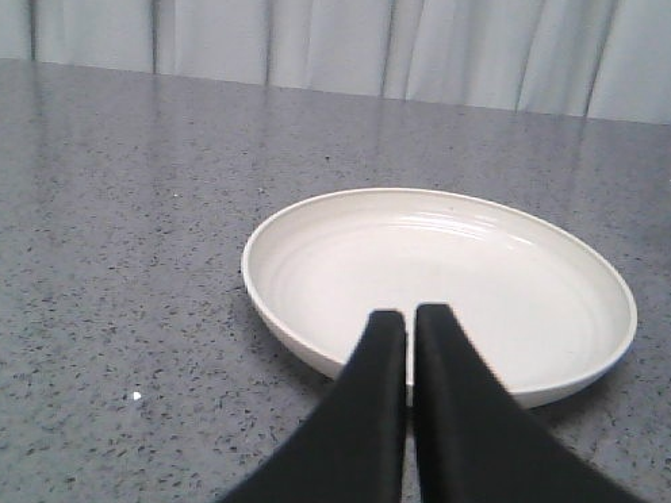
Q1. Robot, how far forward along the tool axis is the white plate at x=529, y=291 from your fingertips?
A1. ~0.223 metres.

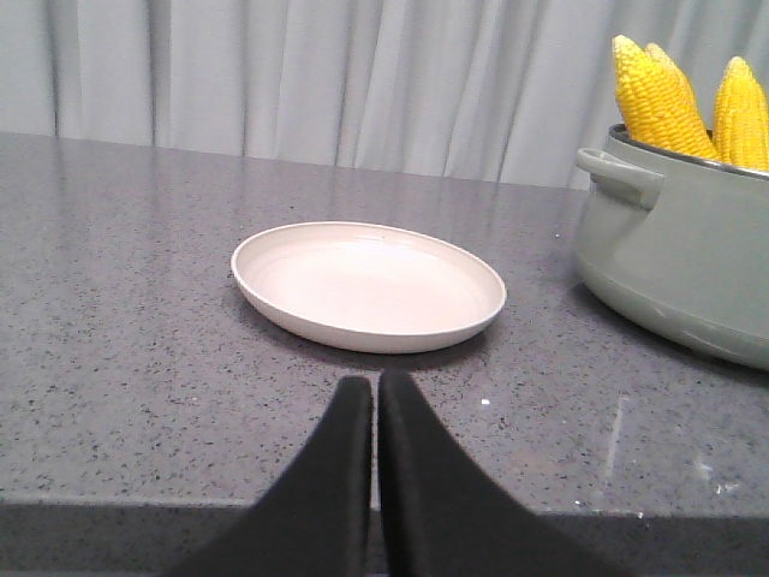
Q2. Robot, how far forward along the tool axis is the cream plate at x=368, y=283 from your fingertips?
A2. ~0.323 metres.

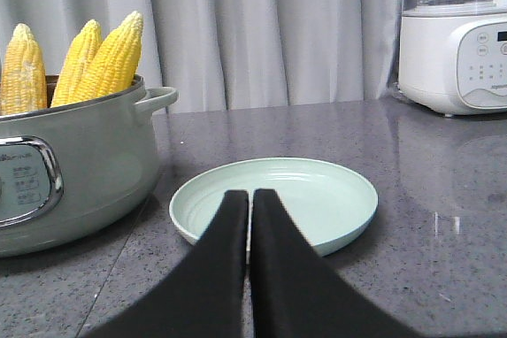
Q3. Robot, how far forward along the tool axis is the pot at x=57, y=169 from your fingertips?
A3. ~0.232 metres.

